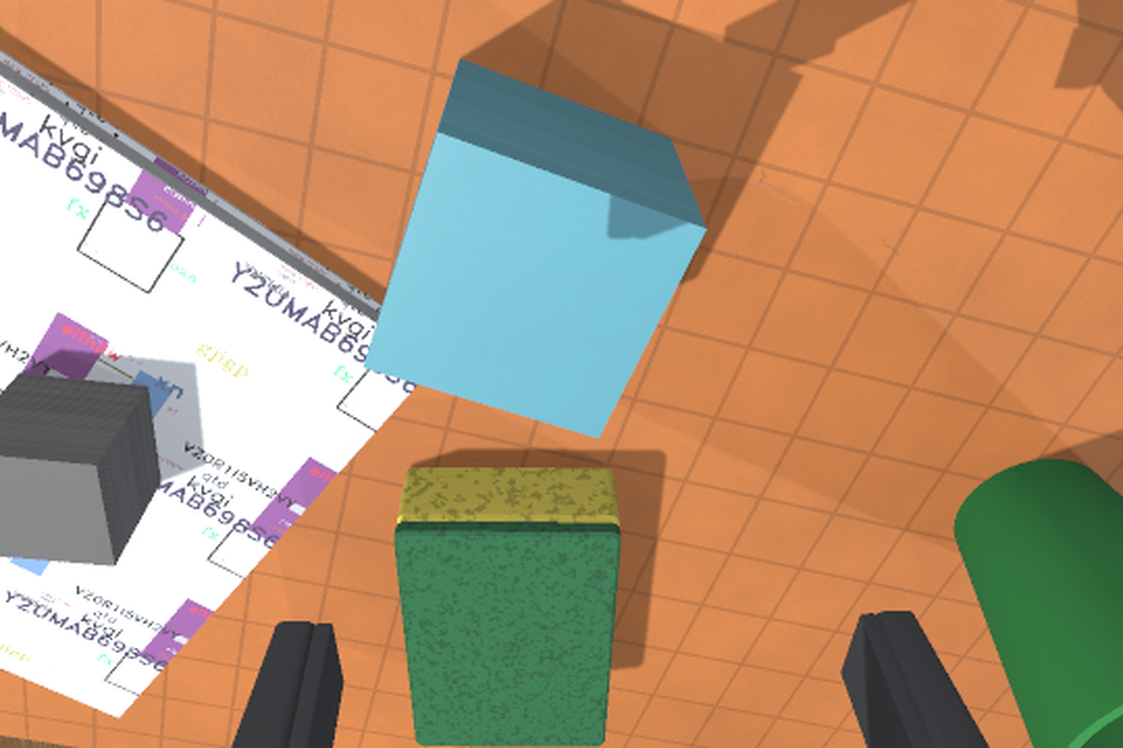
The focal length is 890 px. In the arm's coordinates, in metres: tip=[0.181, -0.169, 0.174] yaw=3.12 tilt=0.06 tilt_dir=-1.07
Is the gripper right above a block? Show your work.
Block: pixel (535, 254)
Going straight down, the gripper lands at: (573, 318)
Error right in the image ≈ -0.007 m
Error up in the image ≈ 0.015 m
Image right, in the arm's axes = (cos(yaw), sin(yaw)) = (cos(3.12), sin(3.12)) = (-1.000, 0.022)
Image up, in the arm's axes = (-sin(yaw), cos(yaw)) = (-0.022, -1.000)
Move = error right × image right + error up × image up = -0.007 × (-1.000, 0.022) + 0.015 × (-0.022, -1.000) = (0.007, -0.015) m
Target = tip + move = (0.181, -0.169) + (0.007, -0.015) = (0.188, -0.184) m
Distance to move = √(0.007² + (-0.015)²) = 0.017 m
Lined up (within 0.02 m)? 0.017 < 0.02, so yes
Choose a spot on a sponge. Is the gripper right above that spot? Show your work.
Sponge: pixel (508, 603)
Going straight down, the gripper lands at: (573, 318)
Error right in the image ≈ -0.015 m
Error up in the image ≈ -0.110 m
Image right, in the arm's axes = (cos(yaw), sin(yaw)) = (cos(3.12), sin(3.12)) = (-1.000, 0.022)
Image up, in the arm's axes = (-sin(yaw), cos(yaw)) = (-0.022, -1.000)
Move = error right × image right + error up × image up = -0.015 × (-1.000, 0.022) + (-0.110) × (-0.022, -1.000) = (0.017, 0.110) m
Target = tip + move = (0.181, -0.169) + (0.017, 0.110) = (0.198, -0.059) m
Distance to move = √(0.017² + 0.110²) = 0.111 m
Lined up (within 0.02 m)? 0.111 ≥ 0.02, so no
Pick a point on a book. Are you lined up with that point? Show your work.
Book: pixel (100, 294)
Going straight down, the gripper lands at: (573, 318)
Error right in the image ≈ -0.121 m
Error up in the image ≈ -0.019 m, ignoring height (the point only appears above the landing spot because of the viewpoint)
Image right, in the arm's axes = (cos(yaw), sin(yaw)) = (cos(3.12), sin(3.12)) = (-1.000, 0.022)
Image up, in the arm's axes = (-sin(yaw), cos(yaw)) = (-0.022, -1.000)
Move = error right × image right + error up × image up = -0.121 × (-1.000, 0.022) + (-0.019) × (-0.022, -1.000) = (0.121, 0.016) m
Target = tip + move = (0.181, -0.169) + (0.121, 0.016) = (0.302, -0.153) m
Distance to move = √(0.121² + 0.016²) = 0.122 m
Lined up (within 0.02 m)? 0.122 ≥ 0.02, so no
